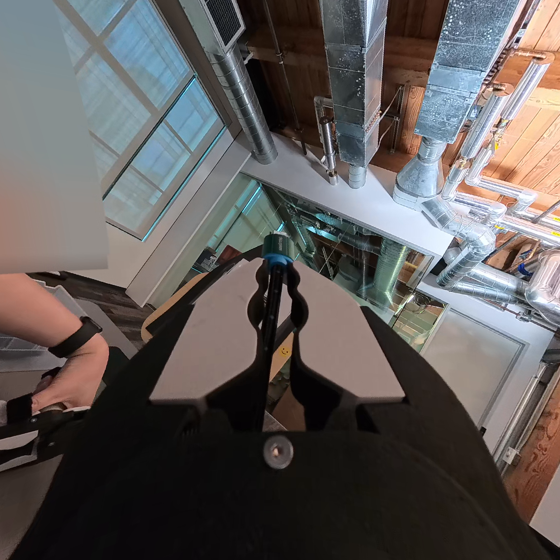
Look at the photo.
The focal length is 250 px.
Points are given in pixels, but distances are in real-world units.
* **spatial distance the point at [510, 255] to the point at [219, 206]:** 4.22 m.
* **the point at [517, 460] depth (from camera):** 2.07 m.
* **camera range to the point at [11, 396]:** 0.42 m.
